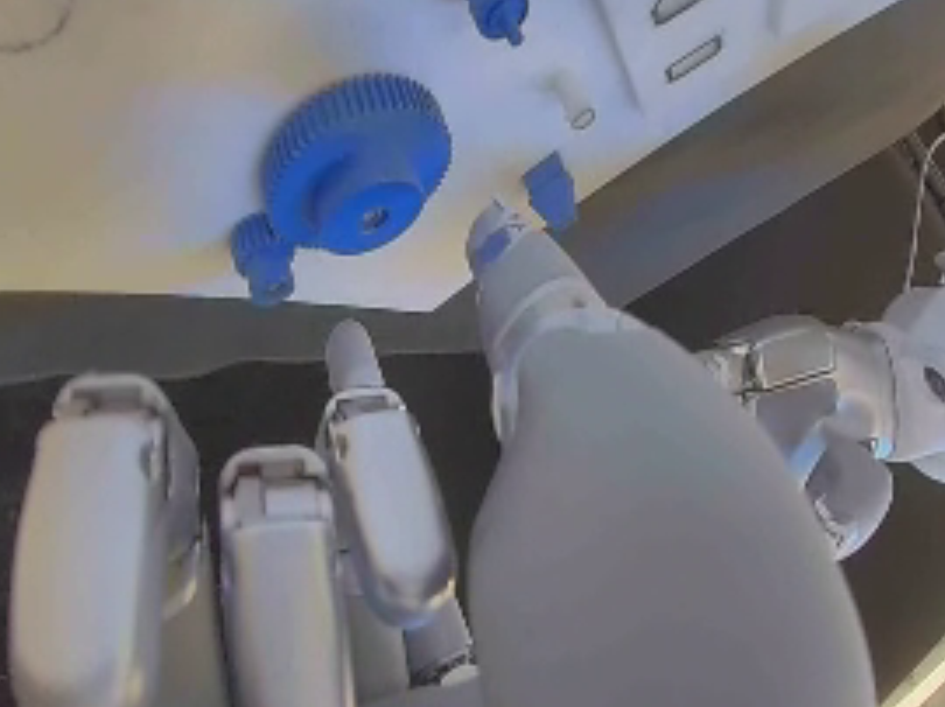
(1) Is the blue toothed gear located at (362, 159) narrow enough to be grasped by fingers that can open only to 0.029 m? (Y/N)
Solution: N
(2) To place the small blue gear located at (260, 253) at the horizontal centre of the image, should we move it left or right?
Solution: right
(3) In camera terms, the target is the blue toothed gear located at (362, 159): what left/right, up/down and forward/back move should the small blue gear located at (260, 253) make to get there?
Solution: 0.040 m right, 0.015 m up, 0.019 m back
